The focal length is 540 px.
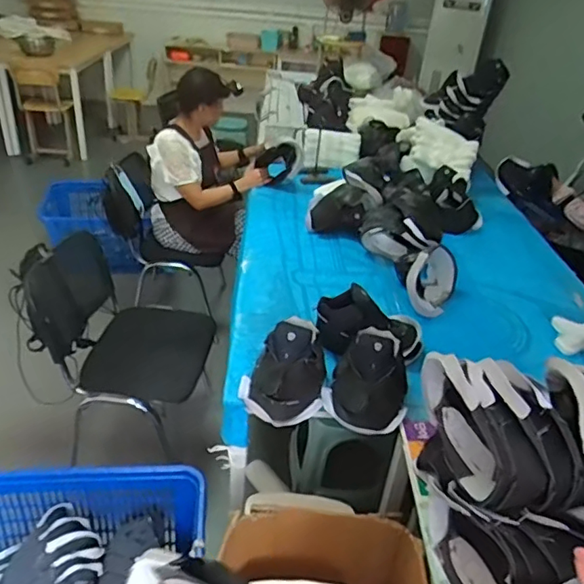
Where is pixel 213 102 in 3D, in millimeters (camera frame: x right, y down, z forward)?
(-345, -827, 2375)

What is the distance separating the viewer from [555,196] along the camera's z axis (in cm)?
256.2

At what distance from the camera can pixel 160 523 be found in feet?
5.372

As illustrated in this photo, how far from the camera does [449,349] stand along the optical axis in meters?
1.527

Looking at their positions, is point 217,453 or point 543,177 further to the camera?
point 543,177

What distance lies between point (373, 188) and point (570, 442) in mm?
1287

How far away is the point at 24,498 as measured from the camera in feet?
5.001

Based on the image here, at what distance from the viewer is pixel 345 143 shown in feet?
8.819

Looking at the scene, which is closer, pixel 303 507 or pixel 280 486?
pixel 303 507

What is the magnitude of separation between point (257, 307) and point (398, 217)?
617 millimetres

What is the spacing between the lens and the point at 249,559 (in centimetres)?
130.6

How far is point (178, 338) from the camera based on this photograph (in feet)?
6.220

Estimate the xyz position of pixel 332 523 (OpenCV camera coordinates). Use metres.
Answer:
(0.095, 0.543, 1.275)

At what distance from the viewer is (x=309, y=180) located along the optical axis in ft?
8.428

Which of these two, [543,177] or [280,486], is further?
[543,177]

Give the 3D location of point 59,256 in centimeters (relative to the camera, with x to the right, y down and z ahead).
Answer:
(-78.6, -12.1, 184.2)

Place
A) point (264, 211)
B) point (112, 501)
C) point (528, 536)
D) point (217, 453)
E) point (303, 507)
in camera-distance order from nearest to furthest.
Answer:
point (528, 536), point (303, 507), point (217, 453), point (112, 501), point (264, 211)

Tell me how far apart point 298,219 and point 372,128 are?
812 millimetres

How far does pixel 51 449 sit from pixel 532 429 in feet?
5.347

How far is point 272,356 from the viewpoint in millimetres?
1299

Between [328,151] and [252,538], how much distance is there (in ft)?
6.287

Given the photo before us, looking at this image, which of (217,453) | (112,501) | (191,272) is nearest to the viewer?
(217,453)

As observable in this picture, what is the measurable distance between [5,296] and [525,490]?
68.27 inches
